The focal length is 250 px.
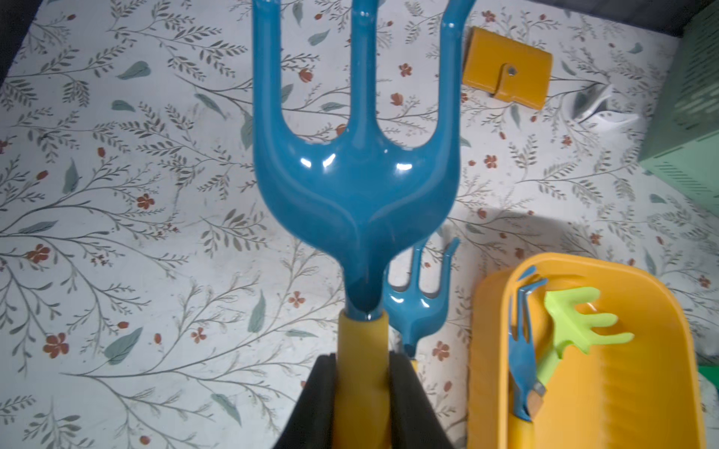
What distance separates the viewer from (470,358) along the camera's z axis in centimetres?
24.5

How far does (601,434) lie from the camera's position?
24.1 centimetres

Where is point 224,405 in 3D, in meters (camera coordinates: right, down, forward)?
(-0.114, 0.144, 0.213)

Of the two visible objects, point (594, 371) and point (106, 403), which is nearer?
point (106, 403)

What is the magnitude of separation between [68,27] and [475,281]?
489 mm

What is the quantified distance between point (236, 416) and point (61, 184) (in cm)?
25.4

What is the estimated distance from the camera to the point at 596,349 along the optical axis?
25.6 centimetres

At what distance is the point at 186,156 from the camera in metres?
0.250

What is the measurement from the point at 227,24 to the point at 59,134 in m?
0.195

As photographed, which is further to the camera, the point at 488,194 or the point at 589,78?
the point at 589,78

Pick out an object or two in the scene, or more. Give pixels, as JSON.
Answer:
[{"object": "hand rake", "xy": [356, 186]}]

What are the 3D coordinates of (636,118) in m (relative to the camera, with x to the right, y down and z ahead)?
(0.326, -0.116, 0.295)

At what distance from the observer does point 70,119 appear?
24.4cm

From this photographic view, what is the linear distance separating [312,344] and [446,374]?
12.9 centimetres

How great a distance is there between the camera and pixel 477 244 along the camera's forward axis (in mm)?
269

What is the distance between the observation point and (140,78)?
26.0 cm

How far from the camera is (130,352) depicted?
0.696ft

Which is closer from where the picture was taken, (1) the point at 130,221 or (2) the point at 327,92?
(1) the point at 130,221
